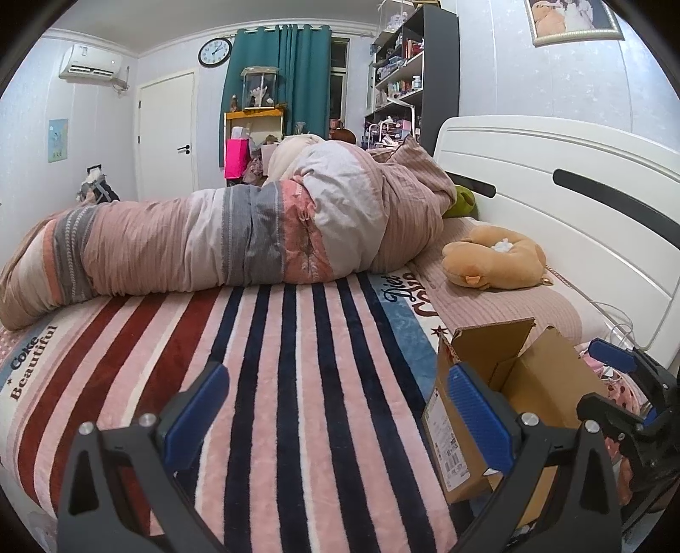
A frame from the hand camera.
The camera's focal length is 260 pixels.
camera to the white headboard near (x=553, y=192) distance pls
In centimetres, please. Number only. 58.1
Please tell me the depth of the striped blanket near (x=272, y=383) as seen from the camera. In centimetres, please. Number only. 39.6
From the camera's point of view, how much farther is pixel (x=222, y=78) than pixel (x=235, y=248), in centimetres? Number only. 142.5
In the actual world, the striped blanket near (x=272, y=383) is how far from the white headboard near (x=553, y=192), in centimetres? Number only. 93.8
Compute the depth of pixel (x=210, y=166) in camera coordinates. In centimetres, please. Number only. 251.3
